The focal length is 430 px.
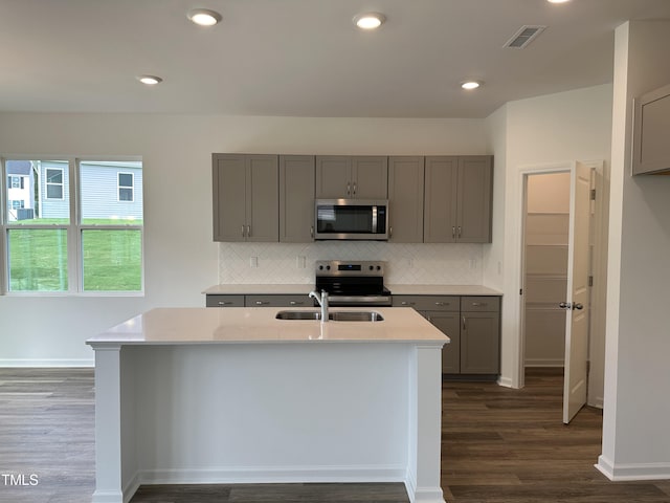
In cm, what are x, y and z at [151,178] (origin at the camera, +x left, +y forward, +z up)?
(202, 471, 80)

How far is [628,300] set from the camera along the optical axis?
2564mm

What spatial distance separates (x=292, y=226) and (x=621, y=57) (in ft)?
10.0

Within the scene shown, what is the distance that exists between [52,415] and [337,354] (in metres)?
2.55

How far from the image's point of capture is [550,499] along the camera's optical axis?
2.40 m

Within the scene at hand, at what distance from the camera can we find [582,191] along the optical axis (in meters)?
3.39

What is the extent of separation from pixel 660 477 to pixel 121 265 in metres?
5.05

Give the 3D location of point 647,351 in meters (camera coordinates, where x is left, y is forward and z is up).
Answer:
(-1.88, 2.57, -0.60)

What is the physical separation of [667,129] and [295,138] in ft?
11.0

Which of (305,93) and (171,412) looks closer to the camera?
(171,412)

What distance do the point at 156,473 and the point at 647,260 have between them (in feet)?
10.4

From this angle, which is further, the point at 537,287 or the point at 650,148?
the point at 537,287

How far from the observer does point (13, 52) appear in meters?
3.00

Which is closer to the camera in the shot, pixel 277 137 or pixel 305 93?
pixel 305 93

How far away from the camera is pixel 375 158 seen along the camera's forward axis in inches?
177

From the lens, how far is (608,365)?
8.79 feet

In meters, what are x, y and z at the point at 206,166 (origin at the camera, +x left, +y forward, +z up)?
(1.42, 4.75, 0.95)

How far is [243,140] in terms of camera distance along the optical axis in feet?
15.5

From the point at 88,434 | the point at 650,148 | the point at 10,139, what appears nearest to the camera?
the point at 650,148

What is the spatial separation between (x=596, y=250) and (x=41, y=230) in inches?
220

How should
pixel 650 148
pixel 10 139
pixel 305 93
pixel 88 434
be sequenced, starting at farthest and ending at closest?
pixel 10 139
pixel 305 93
pixel 88 434
pixel 650 148

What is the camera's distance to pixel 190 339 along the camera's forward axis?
227cm

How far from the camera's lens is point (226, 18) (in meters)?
2.49
